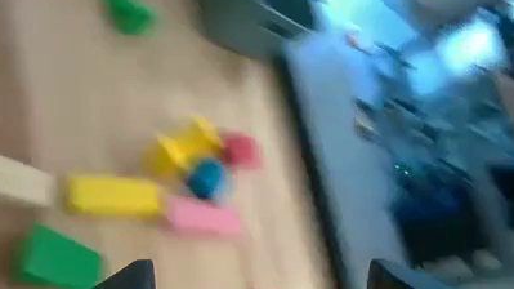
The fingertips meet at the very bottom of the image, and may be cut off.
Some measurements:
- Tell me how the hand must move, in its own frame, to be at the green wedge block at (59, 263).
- left 11.1 cm, then down 6.5 cm, then forward 12.6 cm
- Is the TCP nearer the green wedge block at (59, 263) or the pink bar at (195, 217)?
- the green wedge block
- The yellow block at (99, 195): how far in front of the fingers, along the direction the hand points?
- 17.6 cm
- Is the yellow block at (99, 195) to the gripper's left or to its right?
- left
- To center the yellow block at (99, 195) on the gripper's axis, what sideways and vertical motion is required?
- left 9.8 cm, then down 3.9 cm
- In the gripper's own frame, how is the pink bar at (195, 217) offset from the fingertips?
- left 3.7 cm, then down 7.5 cm, then forward 22.3 cm
